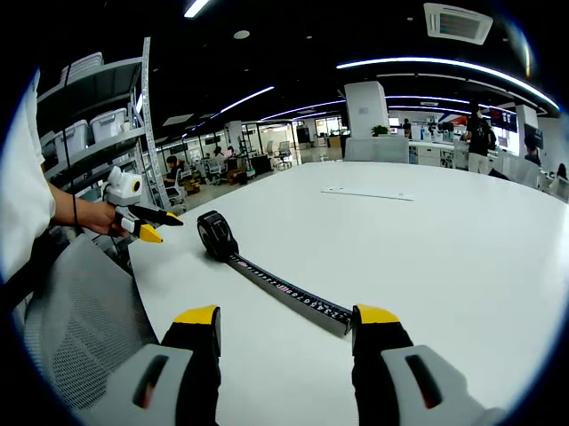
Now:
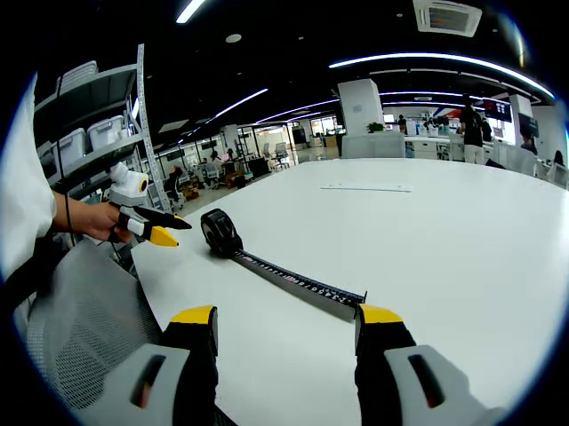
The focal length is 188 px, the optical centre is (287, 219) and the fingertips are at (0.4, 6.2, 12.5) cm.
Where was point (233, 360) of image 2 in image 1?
[232, 363]
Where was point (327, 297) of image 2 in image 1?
[319, 311]
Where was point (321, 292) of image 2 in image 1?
[313, 305]
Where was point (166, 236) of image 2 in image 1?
[154, 235]
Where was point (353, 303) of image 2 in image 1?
[344, 319]
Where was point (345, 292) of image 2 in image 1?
[338, 306]
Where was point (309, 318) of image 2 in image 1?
[302, 330]
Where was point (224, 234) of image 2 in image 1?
[220, 238]
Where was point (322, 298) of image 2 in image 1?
[314, 312]
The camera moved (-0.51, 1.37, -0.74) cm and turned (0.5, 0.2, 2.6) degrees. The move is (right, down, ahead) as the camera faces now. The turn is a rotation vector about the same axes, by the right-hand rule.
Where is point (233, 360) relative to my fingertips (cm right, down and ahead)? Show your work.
Same point in image 1: (232, 363)
Lens distortion: too large to triangulate
Estimated depth ~ 14.6 cm
Right of the camera ~ -5.5 cm
Down from the camera ~ 14.4 cm
Offset = (right, down, depth) - fingertips = (-5.5, 14.4, 14.6) - (0.4, 6.2, 12.5) = (-5.9, 8.2, 2.1) cm
Would closing now pinch that exact spot? no
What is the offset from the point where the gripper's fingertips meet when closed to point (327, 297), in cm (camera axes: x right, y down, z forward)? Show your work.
Same point in image 1: (319, 311)
Lens distortion: too large to triangulate
Estimated depth ~ 19.1 cm
Right of the camera ~ 4.4 cm
Down from the camera ~ 8.6 cm
Offset = (right, down, depth) - fingertips = (4.4, 8.6, 19.1) - (0.4, 6.2, 12.5) = (4.0, 2.4, 6.6) cm
Would closing now pinch that exact spot? no
